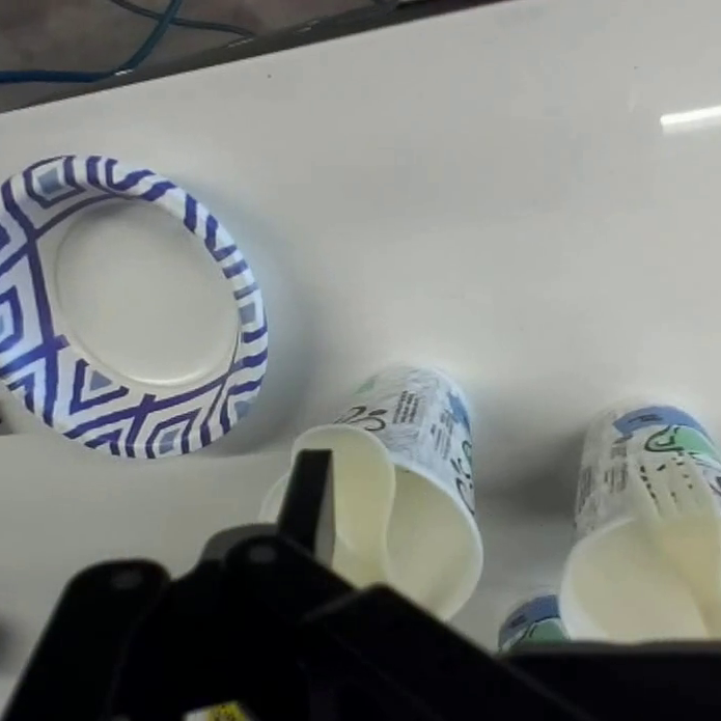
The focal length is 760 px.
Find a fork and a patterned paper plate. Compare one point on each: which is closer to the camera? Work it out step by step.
Fork: pixel (672, 496), depth ≈ 26.7 cm
Patterned paper plate: pixel (142, 418), depth ≈ 39.2 cm
Depths: 26.7 < 39.2
Closer: fork
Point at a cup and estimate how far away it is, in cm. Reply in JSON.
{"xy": [627, 603], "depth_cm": 30.4}
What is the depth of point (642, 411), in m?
0.35
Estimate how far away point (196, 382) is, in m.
0.40
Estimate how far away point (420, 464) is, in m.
0.27
